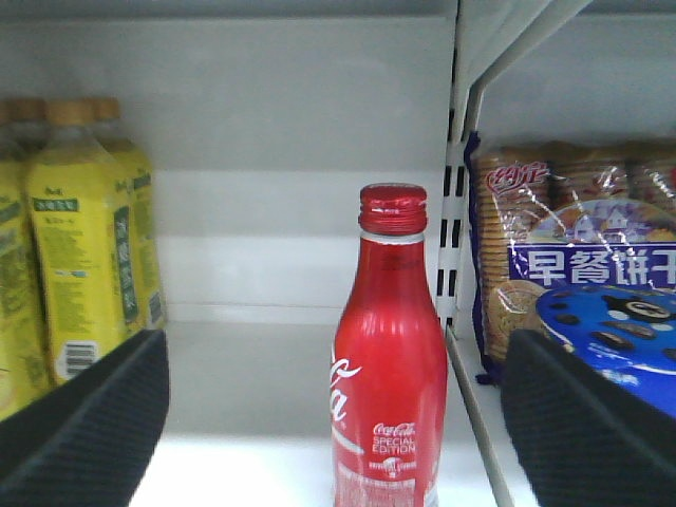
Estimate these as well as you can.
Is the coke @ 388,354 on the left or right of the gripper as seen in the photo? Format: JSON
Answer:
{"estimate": "right"}
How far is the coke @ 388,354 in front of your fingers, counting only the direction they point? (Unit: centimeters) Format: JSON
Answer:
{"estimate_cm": 9.1}
